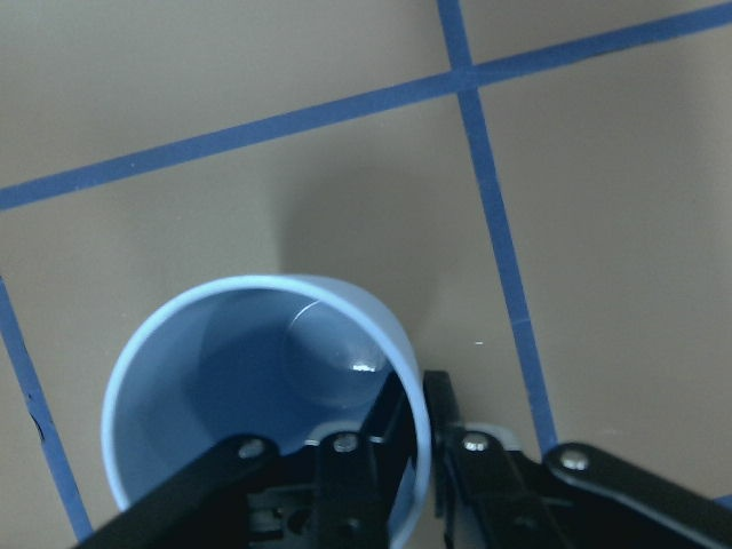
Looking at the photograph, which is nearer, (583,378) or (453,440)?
(453,440)

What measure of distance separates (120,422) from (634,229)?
0.228 m

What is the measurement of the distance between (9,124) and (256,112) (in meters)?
0.113

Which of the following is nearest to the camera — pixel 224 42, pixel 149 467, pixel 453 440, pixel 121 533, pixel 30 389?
pixel 121 533

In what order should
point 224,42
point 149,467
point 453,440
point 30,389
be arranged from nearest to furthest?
point 453,440, point 149,467, point 224,42, point 30,389

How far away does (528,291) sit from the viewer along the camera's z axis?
0.839 ft

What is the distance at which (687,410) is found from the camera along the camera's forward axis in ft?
0.873

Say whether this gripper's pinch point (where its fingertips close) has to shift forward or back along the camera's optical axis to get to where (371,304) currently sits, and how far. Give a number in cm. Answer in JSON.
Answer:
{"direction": "forward", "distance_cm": 3.8}

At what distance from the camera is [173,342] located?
17.2cm

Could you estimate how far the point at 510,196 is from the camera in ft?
0.817

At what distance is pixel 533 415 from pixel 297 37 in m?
0.211

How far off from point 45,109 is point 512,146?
0.699ft

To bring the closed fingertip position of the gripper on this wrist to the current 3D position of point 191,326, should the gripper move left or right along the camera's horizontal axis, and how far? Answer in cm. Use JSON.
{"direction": "left", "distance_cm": 7.3}

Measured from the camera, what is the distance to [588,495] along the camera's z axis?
9.7 centimetres

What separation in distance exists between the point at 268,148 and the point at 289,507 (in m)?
0.178

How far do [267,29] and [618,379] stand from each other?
233mm

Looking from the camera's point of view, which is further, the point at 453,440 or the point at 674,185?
the point at 674,185

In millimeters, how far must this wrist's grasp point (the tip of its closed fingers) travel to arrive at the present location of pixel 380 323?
26

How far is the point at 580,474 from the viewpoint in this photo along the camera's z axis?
101mm

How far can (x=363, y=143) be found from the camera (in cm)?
24.5

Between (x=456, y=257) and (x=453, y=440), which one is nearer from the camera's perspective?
(x=453, y=440)

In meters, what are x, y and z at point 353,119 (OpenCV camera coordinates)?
(-0.010, -0.070, 0.243)

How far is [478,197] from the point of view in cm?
24.9

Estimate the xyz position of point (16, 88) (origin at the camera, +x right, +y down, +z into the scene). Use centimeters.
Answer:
(-16.1, -8.3, 24.0)

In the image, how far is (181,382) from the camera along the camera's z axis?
0.593 feet

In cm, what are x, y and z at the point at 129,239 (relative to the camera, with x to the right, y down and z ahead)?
(-11.5, -1.6, 25.0)

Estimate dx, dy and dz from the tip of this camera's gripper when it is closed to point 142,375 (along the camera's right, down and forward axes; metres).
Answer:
(-0.081, -0.008, 0.001)
